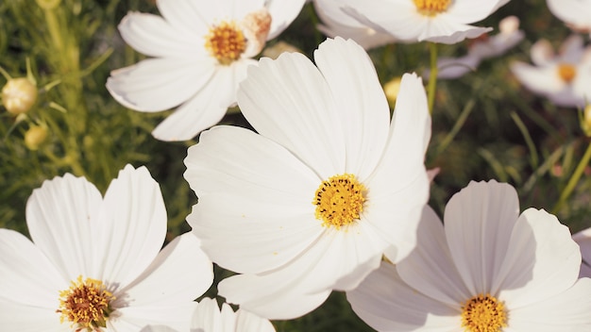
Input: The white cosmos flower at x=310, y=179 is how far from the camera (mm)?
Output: It's roughly 286mm from the lens.
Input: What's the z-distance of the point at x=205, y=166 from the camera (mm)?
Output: It's about 280mm away.
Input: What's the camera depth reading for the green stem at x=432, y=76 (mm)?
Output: The camera is 303mm from the green stem at x=432, y=76.
